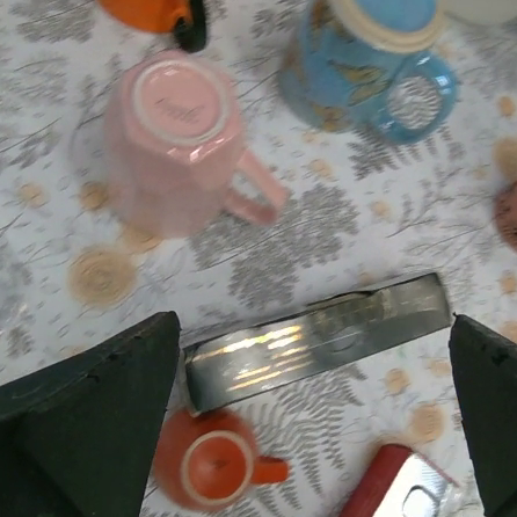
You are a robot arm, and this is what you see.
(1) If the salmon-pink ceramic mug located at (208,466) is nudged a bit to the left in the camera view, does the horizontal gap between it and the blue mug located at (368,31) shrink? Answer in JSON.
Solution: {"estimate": "no"}
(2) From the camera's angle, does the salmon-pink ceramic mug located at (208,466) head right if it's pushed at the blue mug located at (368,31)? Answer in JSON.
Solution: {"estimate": "yes"}
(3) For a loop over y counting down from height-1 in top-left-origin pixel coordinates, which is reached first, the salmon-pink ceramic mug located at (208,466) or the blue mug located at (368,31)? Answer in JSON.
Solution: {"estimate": "the salmon-pink ceramic mug"}
